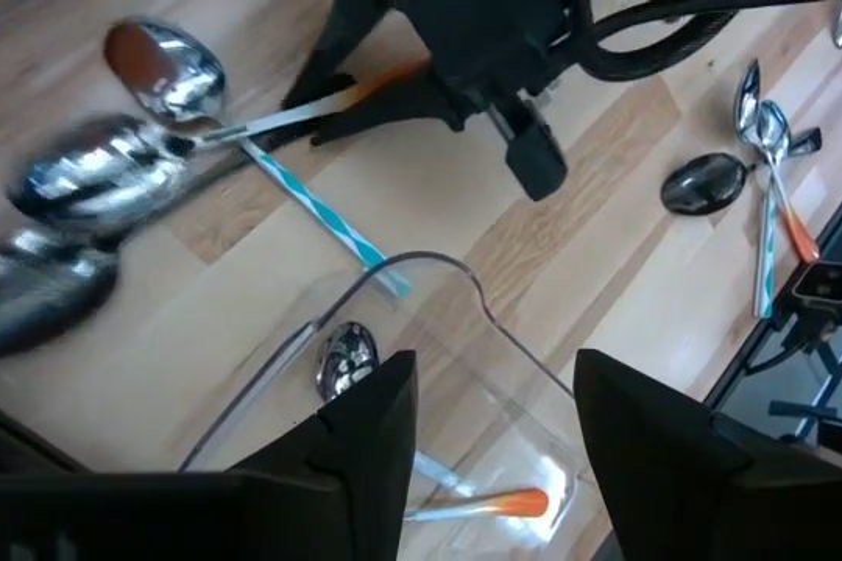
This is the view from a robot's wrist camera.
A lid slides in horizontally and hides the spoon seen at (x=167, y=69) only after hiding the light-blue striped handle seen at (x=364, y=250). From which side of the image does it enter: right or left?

Right

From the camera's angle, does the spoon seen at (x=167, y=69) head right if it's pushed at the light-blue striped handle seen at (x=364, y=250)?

Yes

